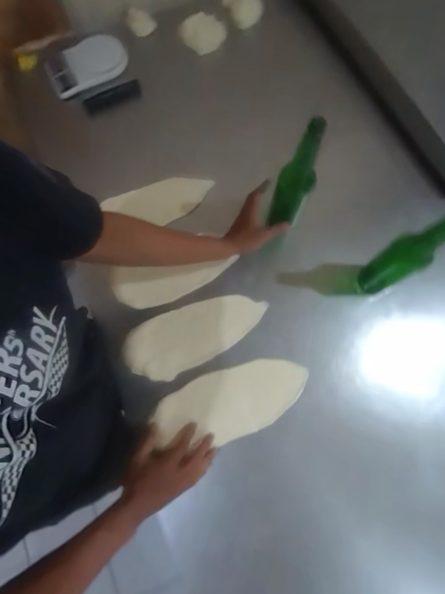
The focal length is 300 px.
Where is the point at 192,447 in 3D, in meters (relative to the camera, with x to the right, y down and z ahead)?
(-0.057, 0.290, 0.579)

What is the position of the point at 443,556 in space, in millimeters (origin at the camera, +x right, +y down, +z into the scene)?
(460, 538, 624)

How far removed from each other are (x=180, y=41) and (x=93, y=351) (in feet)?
3.164

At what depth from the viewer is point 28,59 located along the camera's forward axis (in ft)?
2.844

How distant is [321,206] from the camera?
0.867 metres

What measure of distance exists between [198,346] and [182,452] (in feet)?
0.667

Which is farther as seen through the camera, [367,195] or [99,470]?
[367,195]

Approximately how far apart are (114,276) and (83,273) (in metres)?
0.063

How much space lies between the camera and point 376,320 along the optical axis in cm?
66.1

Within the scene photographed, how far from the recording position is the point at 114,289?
0.653 meters

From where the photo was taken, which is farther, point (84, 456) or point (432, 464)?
point (432, 464)

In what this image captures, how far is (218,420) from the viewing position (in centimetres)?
59.7

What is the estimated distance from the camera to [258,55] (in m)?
0.846

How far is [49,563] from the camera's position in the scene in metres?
0.405

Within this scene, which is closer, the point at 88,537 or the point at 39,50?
the point at 88,537

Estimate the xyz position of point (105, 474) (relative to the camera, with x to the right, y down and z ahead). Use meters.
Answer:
(-0.191, 0.289, 0.489)

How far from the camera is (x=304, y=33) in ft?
3.015

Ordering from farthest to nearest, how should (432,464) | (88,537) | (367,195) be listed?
(367,195), (432,464), (88,537)

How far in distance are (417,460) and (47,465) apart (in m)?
0.725

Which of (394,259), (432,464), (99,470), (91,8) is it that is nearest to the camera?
(99,470)

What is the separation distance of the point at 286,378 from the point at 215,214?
572 millimetres

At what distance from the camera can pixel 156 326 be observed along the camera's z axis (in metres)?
0.635

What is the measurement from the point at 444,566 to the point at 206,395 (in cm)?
60.7
